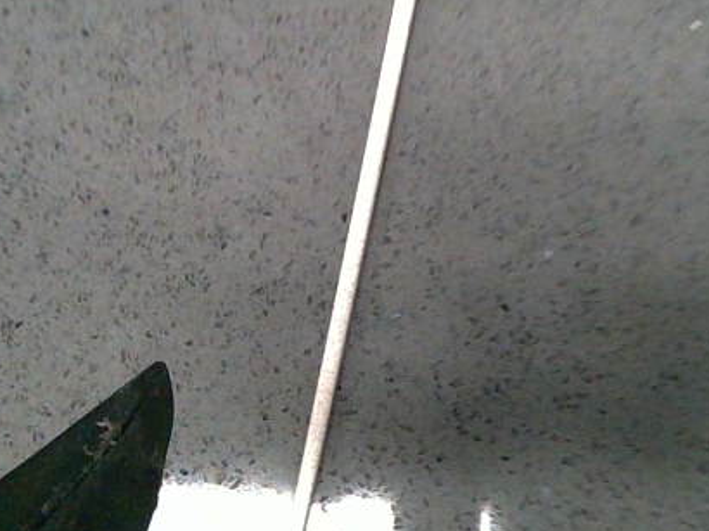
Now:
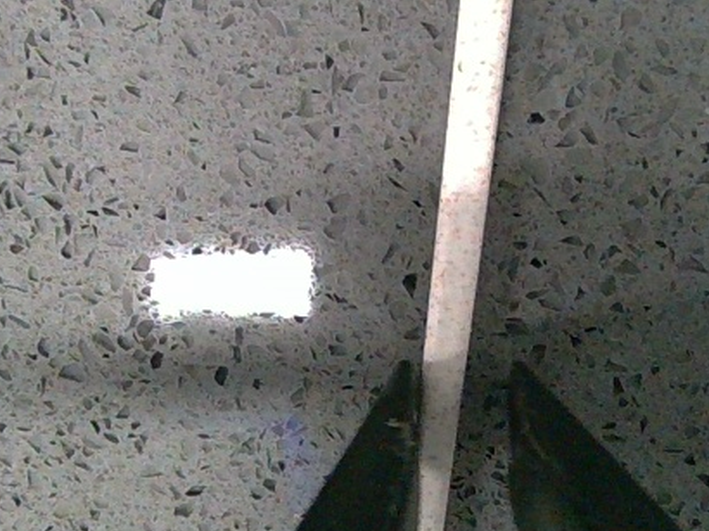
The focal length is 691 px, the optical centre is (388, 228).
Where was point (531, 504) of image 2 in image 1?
on the gripper
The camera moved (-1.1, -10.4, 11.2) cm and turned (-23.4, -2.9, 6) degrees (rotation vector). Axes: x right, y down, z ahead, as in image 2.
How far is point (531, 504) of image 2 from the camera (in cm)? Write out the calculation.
In image 1: it moves with the camera, so can't triangulate
Depth by eye ≈ 8.5 cm
